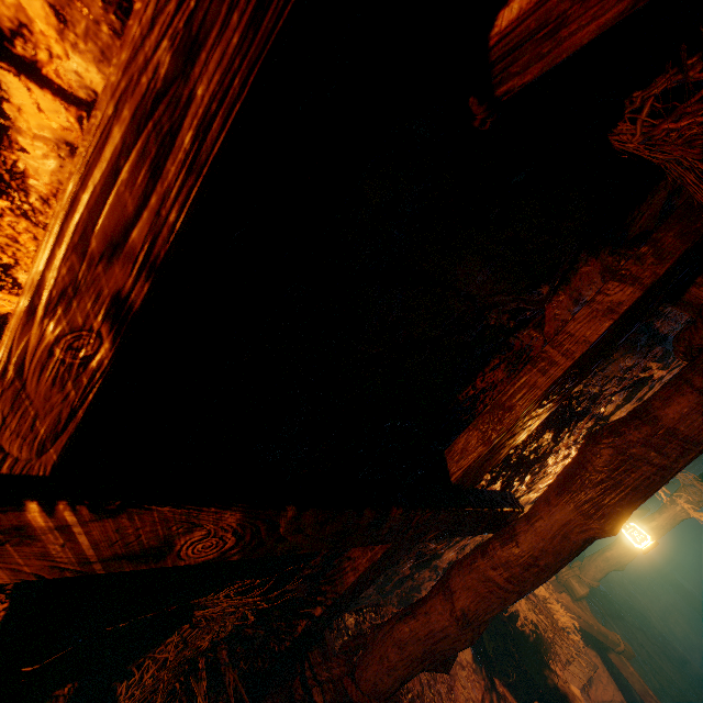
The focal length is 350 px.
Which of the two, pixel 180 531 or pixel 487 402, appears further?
pixel 487 402

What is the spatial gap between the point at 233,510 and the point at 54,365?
0.61 m

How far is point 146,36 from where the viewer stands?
1.47 ft

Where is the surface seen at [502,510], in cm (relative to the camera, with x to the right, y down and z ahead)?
(97, 101, 225)

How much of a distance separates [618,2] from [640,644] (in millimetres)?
12027

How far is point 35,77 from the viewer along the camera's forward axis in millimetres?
629

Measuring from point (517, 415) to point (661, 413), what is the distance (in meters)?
0.77

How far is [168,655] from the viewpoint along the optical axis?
6.46 feet

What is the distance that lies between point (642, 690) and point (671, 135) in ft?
28.2

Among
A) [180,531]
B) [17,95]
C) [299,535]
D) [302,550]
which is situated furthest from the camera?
[302,550]

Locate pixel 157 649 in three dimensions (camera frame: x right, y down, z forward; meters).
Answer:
(-1.06, 1.64, 1.93)

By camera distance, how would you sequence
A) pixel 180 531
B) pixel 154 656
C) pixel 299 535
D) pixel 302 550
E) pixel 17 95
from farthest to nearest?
pixel 154 656 → pixel 302 550 → pixel 299 535 → pixel 180 531 → pixel 17 95

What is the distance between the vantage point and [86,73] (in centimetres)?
66

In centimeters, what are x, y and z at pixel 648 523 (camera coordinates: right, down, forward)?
(531, 307, 628)

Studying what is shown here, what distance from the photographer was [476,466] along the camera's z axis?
1.93m

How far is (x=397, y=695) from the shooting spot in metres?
2.60

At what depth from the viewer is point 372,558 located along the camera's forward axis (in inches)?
84.2

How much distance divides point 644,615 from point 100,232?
14.1 meters

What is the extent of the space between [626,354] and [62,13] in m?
3.60

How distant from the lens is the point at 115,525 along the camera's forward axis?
85cm

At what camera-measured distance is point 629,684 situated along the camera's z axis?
640 cm

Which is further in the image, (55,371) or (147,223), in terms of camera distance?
(55,371)

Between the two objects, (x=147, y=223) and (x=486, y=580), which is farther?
(x=486, y=580)
